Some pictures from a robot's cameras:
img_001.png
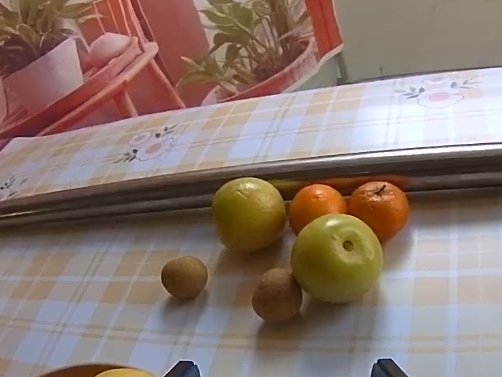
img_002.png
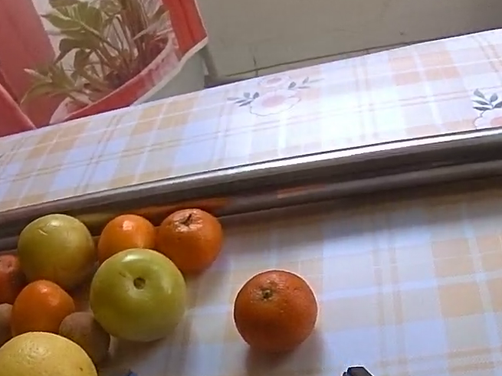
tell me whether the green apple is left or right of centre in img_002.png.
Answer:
left
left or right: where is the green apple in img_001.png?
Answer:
right
